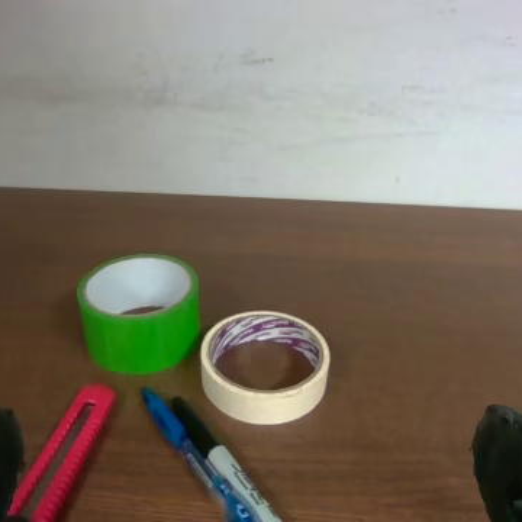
Measured only along the gripper's pointing direction, how far away from the fingertips is the tape roll at column 139, row 290? Roughly is fine. Answer in a sentence. Answer: The forward distance from the fingertips along the gripper's pointing direction to the tape roll at column 139, row 290 is 0.27 metres.
Give me the side offset to the tape roll at column 139, row 290, measured from the fingertips. Roughly is fine. Answer in a sentence. Answer: Centering the tool tip on the tape roll at column 139, row 290 calls for a sideways translation of 0.09 metres to the left.
